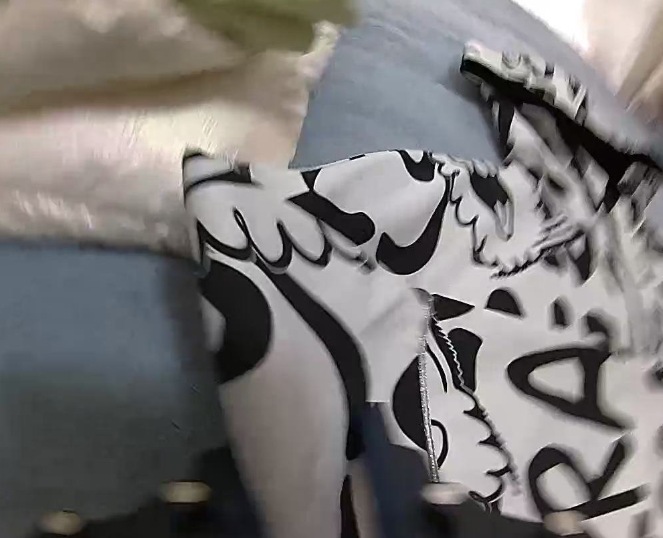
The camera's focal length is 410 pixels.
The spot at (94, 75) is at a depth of 0.108 m.
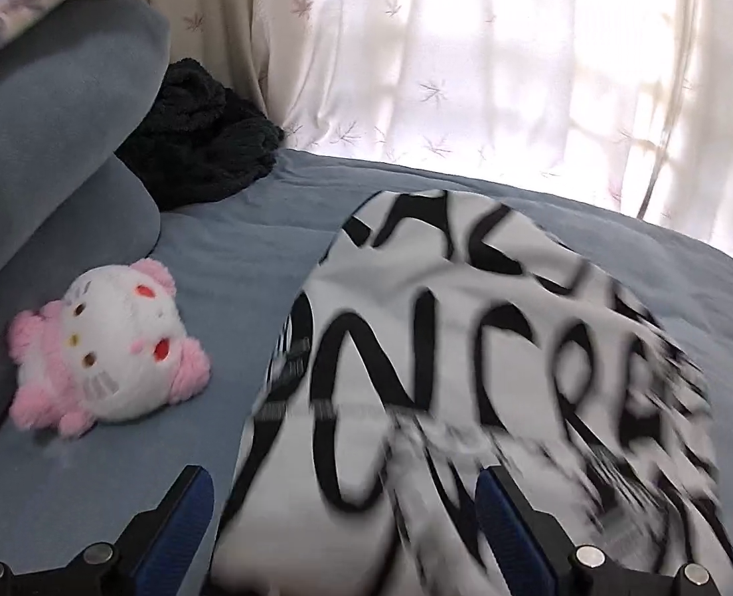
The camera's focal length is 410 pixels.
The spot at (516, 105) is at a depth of 0.764 m.
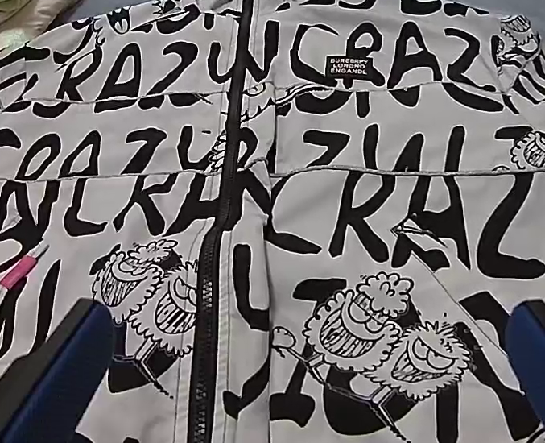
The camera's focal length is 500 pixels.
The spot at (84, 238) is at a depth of 0.353 m.
